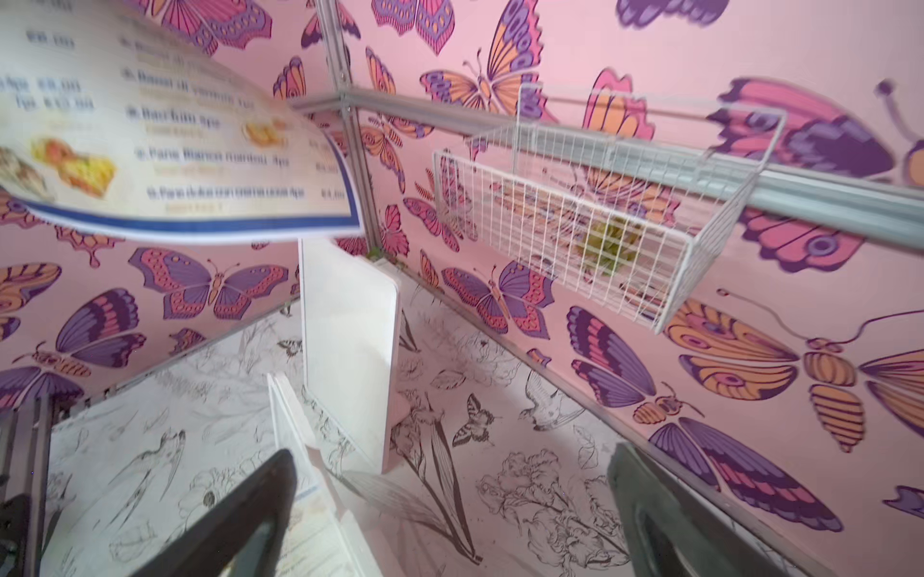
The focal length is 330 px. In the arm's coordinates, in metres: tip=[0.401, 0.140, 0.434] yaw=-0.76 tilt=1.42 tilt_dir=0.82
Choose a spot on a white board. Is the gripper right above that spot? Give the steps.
White board: at (348, 291)
Going straight down, the gripper lands: below the picture
Error right in the picture ≈ -0.151 m
Error up in the picture ≈ 0.298 m
Picture right, in the arm's axes = (cos(yaw), sin(yaw)) = (cos(-0.76), sin(-0.76)) = (0.725, -0.689)
Picture up, in the arm's axes = (-sin(yaw), cos(yaw)) = (0.689, 0.725)
Move = error right × picture right + error up × picture up = -0.151 × (0.725, -0.689) + 0.298 × (0.689, 0.725) = (0.096, 0.320) m
Goal = tip + move = (0.401, 0.140) + (0.096, 0.320) = (0.497, 0.460) m
Length of the move = √(0.096² + 0.320²) = 0.334 m
Lined up (within 0.02 m)? 0.334 ≥ 0.02, so no
